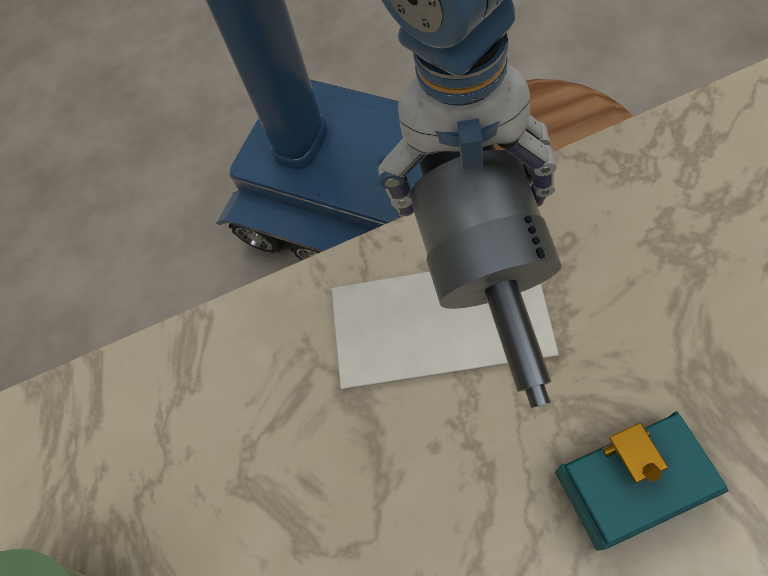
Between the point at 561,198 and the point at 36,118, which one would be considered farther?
the point at 36,118

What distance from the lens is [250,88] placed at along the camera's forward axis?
142.8cm

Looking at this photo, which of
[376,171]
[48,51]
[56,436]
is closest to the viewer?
[56,436]

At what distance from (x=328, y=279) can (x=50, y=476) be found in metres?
0.43

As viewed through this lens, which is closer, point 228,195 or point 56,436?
point 56,436

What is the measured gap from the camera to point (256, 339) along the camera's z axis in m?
0.82

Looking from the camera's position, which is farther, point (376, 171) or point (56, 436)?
point (376, 171)

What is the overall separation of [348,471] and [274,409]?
0.12 metres

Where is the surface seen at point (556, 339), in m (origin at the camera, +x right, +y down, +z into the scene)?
(0.212, 0.063, 0.768)

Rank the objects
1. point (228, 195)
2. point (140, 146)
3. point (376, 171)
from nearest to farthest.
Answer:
point (376, 171)
point (228, 195)
point (140, 146)

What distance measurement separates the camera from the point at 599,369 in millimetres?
746

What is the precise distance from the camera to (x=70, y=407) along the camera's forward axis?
0.81 metres

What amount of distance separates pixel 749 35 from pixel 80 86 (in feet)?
7.58

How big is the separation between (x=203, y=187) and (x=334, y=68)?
2.030 ft

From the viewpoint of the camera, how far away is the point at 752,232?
0.79 m

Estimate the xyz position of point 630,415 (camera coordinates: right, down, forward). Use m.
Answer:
(0.284, 0.147, 0.719)

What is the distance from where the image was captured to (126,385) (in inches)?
32.18

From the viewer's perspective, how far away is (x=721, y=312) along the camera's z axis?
75.5 centimetres

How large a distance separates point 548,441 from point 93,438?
56.3 cm

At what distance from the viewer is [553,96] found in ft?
3.91

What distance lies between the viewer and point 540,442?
2.361 ft

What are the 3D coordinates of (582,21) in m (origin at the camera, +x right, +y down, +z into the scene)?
(0.672, -0.902, 2.117)

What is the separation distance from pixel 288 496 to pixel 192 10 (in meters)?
2.20
